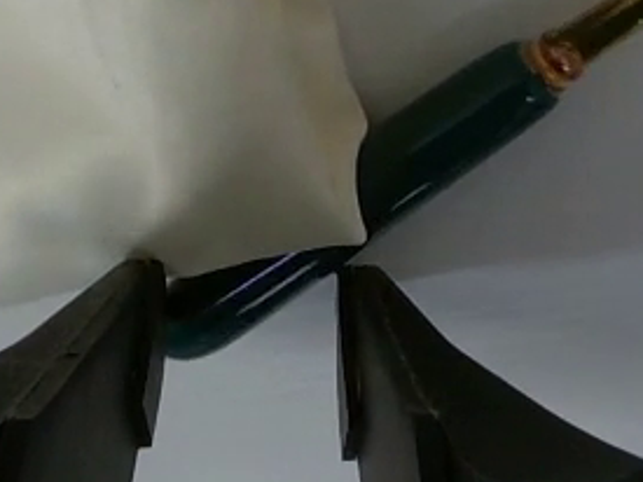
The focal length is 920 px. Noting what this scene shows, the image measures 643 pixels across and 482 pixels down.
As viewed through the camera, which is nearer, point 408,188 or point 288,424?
point 408,188

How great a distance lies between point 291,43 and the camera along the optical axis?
0.394 ft

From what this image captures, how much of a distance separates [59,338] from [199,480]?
0.316ft

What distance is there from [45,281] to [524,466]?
10.6 cm

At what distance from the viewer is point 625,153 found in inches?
5.08

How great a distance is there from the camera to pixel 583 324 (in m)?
0.150

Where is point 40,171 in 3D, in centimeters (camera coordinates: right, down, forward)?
(-4.5, -1.1, 14.4)

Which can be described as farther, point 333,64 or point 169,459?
point 169,459

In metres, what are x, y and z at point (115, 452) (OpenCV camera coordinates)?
(-0.027, 0.028, 0.122)

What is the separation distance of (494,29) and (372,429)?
54 mm

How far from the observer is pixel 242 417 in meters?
0.181

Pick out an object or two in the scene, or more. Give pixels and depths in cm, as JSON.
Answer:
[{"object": "gold spoon", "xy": [452, 132], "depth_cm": 12.3}]

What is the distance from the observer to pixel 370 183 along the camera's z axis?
0.129 metres

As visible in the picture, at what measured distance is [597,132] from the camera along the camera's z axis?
5.03 inches

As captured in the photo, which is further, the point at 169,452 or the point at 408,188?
the point at 169,452

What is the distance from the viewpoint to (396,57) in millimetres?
127

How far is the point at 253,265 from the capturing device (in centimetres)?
14.0

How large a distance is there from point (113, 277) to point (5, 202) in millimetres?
29
